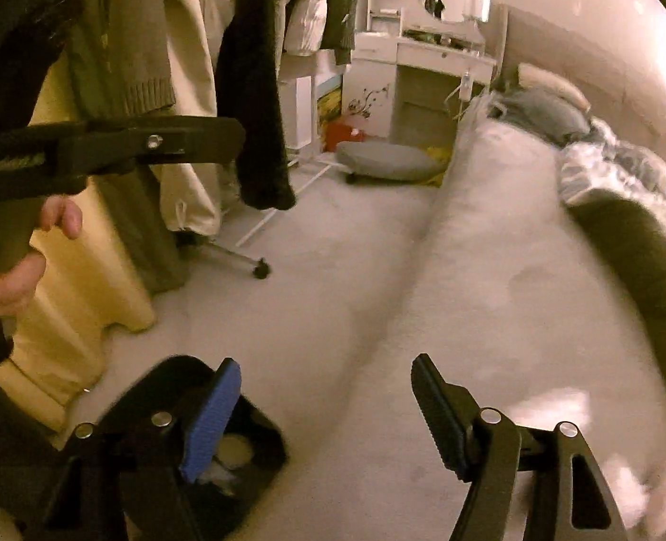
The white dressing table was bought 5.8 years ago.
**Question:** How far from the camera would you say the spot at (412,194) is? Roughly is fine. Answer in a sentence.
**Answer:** The spot at (412,194) appears at a camera distance of 1212 mm.

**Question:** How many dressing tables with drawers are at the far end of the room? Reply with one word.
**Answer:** One

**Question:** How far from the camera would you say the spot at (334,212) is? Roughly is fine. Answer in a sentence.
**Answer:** The photo places the spot at (334,212) at a depth of 1075 mm.

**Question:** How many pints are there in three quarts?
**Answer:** Six pints

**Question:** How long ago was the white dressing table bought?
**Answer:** It was bought 5.8 years ago.

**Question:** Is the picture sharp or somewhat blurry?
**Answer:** Somewhat blurry and grainy

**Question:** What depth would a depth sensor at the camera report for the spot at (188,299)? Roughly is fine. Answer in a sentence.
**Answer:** The spot at (188,299) has a depth from the camera of 761 mm.

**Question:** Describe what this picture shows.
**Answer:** A gripper is held in a bedroom between clothes hanging on a wheeled rack and a bed, with a white dressing table at the far end and a dark bin on the floor.

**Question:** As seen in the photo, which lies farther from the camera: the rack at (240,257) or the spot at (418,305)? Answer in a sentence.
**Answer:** Of the rack at (240,257) and the spot at (418,305), the one farther from the camera is the rack at (240,257).

